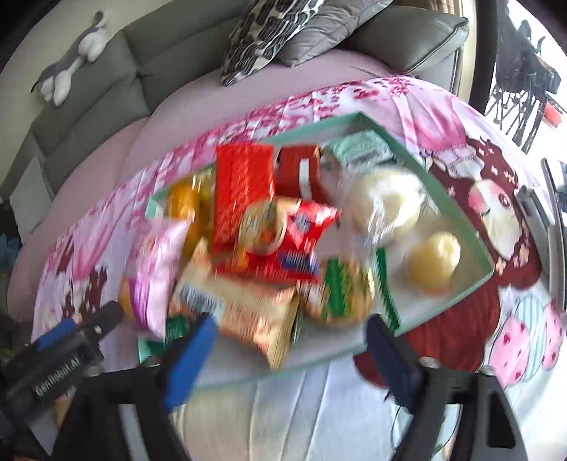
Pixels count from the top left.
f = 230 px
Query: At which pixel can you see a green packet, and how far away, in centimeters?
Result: (362, 150), 21 centimeters
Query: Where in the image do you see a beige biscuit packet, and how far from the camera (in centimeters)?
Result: (243, 310), 14 centimeters
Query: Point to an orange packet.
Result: (184, 203)
